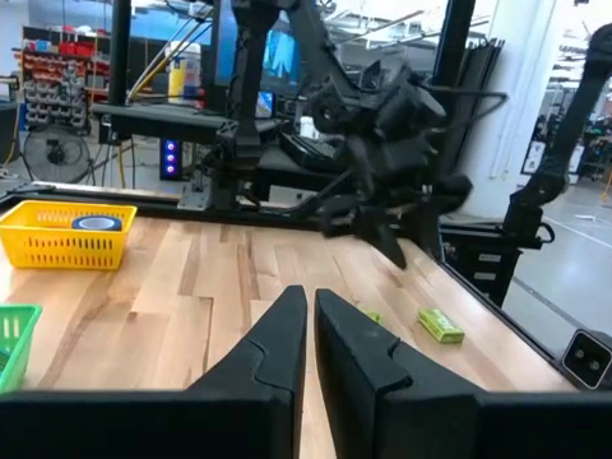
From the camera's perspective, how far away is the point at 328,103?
55.7 cm

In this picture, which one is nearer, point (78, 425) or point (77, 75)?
point (78, 425)

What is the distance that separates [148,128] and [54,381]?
2.841 feet

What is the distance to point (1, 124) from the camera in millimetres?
3332

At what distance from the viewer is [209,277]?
622 millimetres

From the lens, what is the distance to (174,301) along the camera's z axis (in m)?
0.536

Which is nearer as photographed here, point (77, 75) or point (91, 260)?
point (91, 260)

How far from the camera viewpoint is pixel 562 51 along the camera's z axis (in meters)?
3.574

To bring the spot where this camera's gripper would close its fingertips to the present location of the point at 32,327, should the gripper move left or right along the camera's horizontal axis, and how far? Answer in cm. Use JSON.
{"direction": "left", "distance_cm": 23.2}

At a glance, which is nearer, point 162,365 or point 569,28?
point 162,365

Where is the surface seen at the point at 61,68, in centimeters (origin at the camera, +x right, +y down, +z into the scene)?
(-186.3, -123.1, 300.0)

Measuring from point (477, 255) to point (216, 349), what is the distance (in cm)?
63.9

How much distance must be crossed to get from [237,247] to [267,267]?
9.8cm

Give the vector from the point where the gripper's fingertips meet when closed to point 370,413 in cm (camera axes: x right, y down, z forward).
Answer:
(0.9, 0.8, -4.5)

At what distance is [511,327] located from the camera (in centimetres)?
59.8

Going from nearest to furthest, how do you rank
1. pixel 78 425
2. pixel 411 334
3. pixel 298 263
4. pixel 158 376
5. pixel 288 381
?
pixel 78 425, pixel 288 381, pixel 158 376, pixel 411 334, pixel 298 263

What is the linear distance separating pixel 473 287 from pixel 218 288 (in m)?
0.421

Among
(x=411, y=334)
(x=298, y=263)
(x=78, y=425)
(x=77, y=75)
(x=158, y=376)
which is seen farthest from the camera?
(x=77, y=75)

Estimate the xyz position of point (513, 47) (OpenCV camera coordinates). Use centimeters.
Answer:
(172.9, -152.6, 361.0)

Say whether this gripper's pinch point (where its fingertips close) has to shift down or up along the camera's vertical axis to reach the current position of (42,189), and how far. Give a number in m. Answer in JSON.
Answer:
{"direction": "up", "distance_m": 0.109}

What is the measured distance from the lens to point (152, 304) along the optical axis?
1.704 feet

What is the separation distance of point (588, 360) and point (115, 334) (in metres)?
0.557

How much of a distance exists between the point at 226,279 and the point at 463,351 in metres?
0.338

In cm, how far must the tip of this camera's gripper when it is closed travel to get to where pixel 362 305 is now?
50.4

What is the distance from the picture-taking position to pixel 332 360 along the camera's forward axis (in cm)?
8.6

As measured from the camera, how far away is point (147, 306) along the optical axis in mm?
510

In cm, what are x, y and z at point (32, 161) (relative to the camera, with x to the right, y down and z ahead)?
(-218.3, -54.5, 311.4)
